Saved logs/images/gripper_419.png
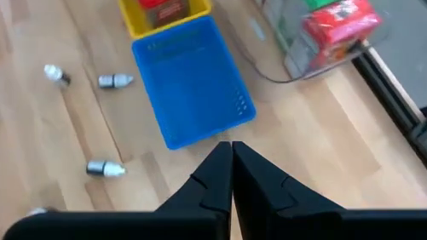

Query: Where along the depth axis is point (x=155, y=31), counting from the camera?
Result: Roughly 35.8 centimetres.
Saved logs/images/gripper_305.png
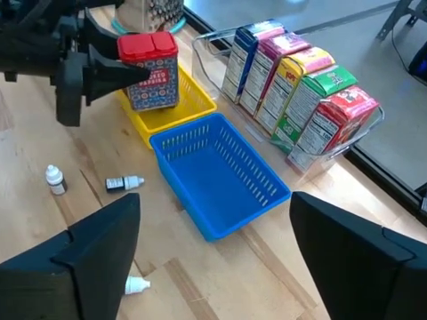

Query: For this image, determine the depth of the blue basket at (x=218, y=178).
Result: Roughly 40.5 centimetres.
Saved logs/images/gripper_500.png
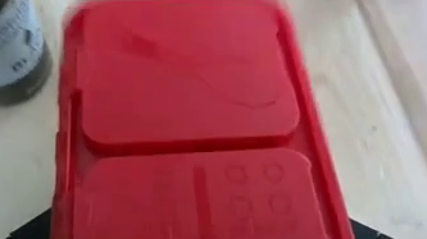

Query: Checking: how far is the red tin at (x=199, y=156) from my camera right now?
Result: Roughly 6.9 centimetres.
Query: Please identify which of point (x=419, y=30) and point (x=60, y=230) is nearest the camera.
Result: Point (x=60, y=230).
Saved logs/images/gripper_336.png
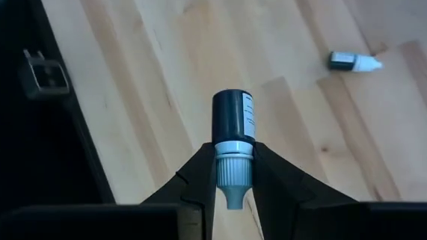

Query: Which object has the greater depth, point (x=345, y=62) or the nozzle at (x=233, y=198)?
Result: Point (x=345, y=62).
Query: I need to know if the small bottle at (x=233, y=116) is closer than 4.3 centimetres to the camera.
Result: No.
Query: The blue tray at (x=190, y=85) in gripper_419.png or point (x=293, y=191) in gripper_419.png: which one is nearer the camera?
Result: Point (x=293, y=191) in gripper_419.png.
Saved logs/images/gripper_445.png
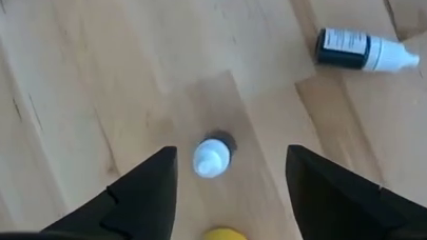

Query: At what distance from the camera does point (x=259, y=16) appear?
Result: Roughly 18.7 centimetres.
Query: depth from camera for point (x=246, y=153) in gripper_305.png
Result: Roughly 38.3 centimetres.
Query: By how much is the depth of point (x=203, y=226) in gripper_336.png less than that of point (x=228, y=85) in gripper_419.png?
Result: 32.4 centimetres.
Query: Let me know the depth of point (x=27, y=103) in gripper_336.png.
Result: Roughly 38.1 centimetres.
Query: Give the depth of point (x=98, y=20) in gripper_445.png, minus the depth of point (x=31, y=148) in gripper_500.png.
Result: 5.6 centimetres.
